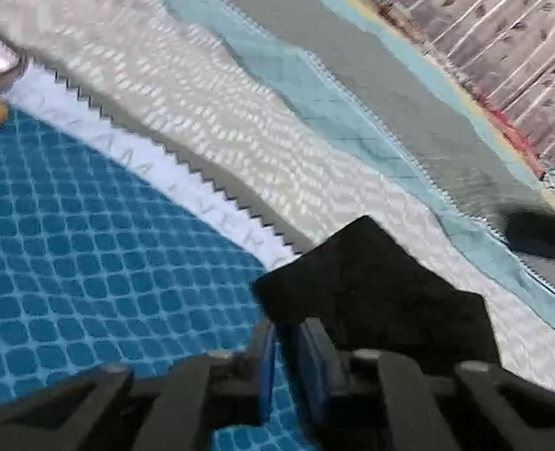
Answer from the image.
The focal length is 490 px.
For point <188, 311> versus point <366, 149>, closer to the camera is point <188, 311>.
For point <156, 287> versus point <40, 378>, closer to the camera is point <40, 378>.
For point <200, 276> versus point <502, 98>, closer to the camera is point <200, 276>.
